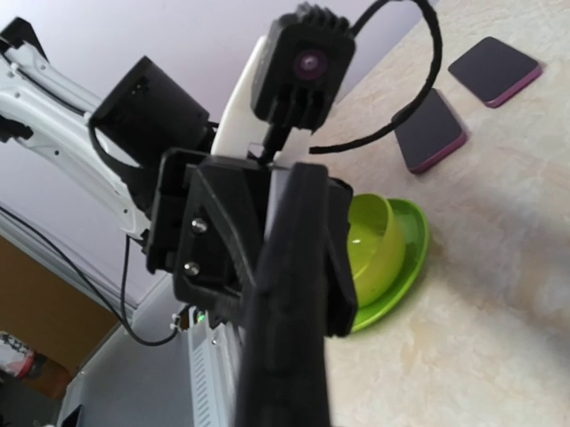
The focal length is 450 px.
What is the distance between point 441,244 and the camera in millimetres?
377

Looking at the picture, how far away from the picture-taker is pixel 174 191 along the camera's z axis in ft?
0.711

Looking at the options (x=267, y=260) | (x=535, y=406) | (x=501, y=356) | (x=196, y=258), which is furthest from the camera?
(x=501, y=356)

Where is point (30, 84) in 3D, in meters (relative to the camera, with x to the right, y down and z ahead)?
(-0.216, -0.112, 0.355)

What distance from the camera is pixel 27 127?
41.4 centimetres

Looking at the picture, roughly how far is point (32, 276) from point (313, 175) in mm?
1151

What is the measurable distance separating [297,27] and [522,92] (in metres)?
0.342

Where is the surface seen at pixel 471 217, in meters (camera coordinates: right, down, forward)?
(0.162, 0.003, 0.369)

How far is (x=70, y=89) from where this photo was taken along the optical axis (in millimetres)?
367

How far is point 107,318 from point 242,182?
1.039 m

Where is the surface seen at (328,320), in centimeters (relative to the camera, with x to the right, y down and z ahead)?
(1.8, 4.0, 16.7)

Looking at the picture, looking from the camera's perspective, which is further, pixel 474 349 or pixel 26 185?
pixel 26 185

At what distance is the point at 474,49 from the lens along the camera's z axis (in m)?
0.528

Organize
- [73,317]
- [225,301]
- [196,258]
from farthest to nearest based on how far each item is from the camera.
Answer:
[73,317] > [196,258] > [225,301]

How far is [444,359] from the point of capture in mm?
300

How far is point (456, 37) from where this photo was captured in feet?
1.972

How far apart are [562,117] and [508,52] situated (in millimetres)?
149

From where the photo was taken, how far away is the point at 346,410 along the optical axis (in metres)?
0.336

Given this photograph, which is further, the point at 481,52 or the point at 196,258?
the point at 481,52

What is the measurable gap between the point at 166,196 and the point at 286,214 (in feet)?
0.432

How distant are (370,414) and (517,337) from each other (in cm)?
12.1

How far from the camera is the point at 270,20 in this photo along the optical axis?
2.435 ft

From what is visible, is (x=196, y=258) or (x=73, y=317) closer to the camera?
(x=196, y=258)
